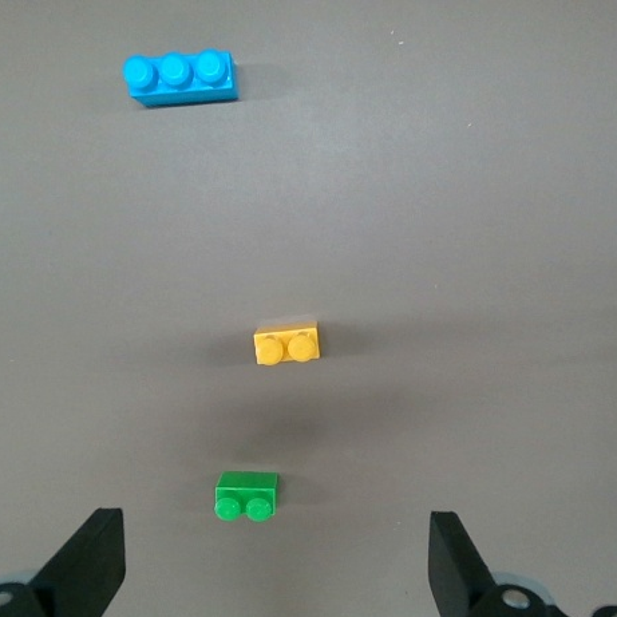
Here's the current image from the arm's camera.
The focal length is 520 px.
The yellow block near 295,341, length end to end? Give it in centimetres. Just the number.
6.0
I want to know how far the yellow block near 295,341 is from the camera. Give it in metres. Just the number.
0.507
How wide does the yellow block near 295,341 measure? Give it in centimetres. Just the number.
3.5
